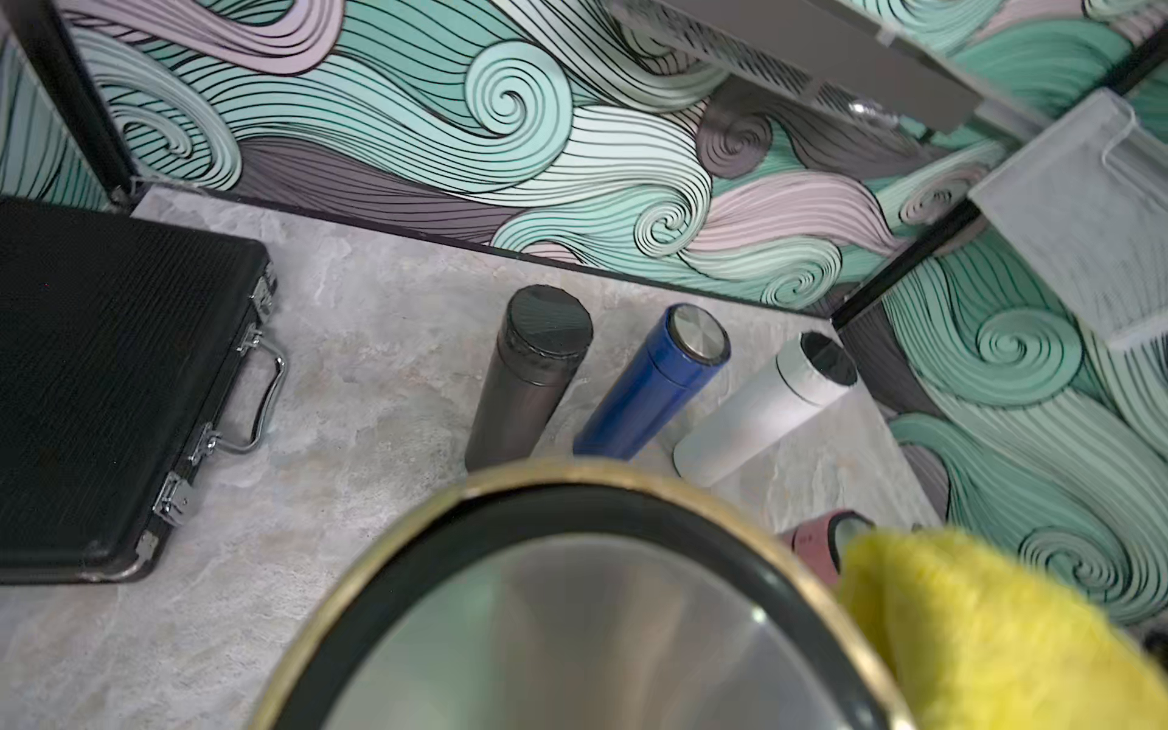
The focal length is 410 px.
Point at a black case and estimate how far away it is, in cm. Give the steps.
Pixel: (131, 302)
Endpoints: (137, 220), (137, 578)
Size in the image = 578 - 220 = 358 px
Actual size: about 31.1 cm
Depth = focal length * actual size / size in the image = 410 * 31.1 / 358 = 35.6 cm
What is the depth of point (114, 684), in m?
0.278
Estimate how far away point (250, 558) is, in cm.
33.8
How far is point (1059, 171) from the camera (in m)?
0.544
